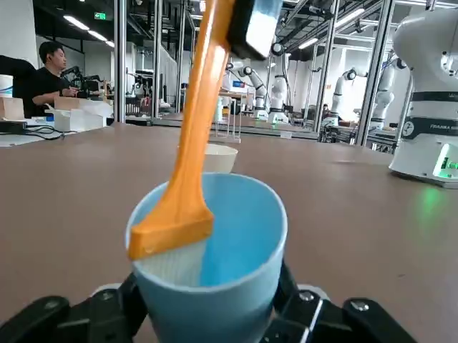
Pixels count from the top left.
### What planar move lines the claw up with the brush at pixel (187, 168), no forward motion? (in cm)
Left by 0.6 centimeters / up by 6.0 centimeters

### depth of the brush at pixel (187, 168)
(in cm)
10.0 centimeters

### Euclidean distance, fingertips → the blue cup at pixel (215, 265)? (in cm)
0.2 centimeters

